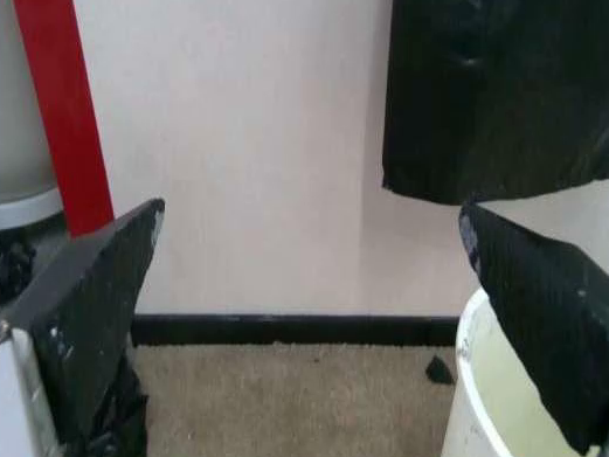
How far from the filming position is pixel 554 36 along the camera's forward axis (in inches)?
15.24

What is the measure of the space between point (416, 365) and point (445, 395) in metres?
0.061

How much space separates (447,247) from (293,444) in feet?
1.143

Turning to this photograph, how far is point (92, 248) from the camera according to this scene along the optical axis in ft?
0.289

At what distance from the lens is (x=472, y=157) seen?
431 millimetres

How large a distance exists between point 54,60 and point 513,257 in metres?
0.734

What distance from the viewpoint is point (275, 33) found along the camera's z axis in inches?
19.33

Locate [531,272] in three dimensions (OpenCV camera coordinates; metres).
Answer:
(0.055, 0.008, 0.096)

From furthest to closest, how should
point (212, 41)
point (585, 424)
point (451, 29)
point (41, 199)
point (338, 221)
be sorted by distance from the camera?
1. point (41, 199)
2. point (338, 221)
3. point (212, 41)
4. point (451, 29)
5. point (585, 424)

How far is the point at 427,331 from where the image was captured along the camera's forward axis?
2.390 feet

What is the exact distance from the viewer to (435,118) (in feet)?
1.374

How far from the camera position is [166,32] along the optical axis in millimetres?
480

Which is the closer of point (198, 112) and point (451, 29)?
point (451, 29)

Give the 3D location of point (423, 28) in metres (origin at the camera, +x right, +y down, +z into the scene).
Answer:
(0.120, -0.152, 0.387)

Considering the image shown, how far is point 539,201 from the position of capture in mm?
623

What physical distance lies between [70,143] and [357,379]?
0.617 meters

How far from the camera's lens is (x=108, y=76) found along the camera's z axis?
0.499 metres

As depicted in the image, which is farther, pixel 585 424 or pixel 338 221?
pixel 338 221

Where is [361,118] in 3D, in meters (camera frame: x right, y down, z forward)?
(0.082, -0.119, 0.549)

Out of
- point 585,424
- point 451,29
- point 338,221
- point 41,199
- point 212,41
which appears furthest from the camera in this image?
point 41,199

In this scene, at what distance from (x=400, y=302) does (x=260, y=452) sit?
1.020 feet

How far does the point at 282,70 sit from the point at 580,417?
0.478m
